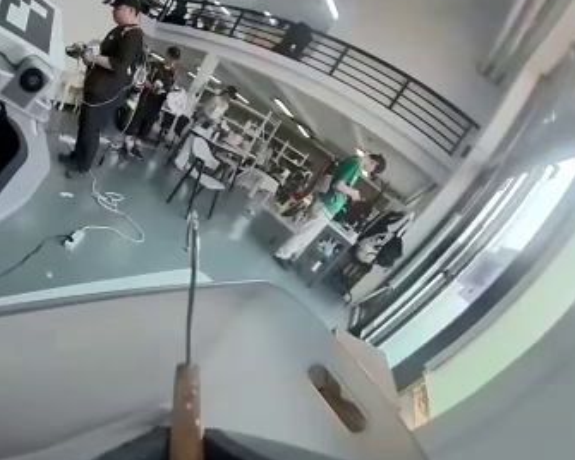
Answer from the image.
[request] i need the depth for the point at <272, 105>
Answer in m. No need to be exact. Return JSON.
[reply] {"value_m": 5.50}
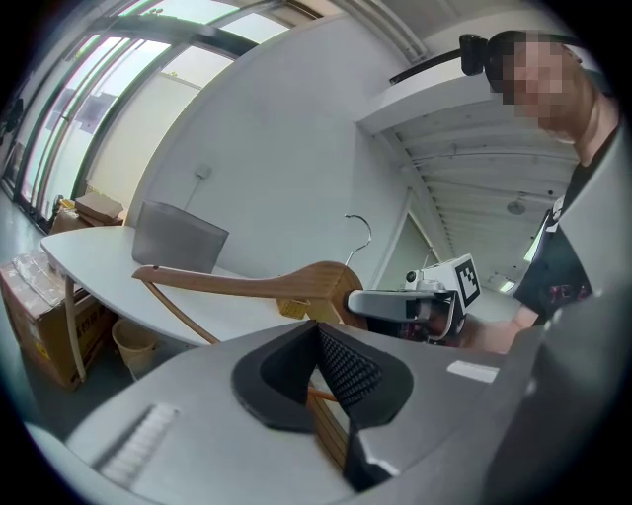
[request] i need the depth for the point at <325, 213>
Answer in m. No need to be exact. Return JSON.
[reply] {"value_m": 1.27}
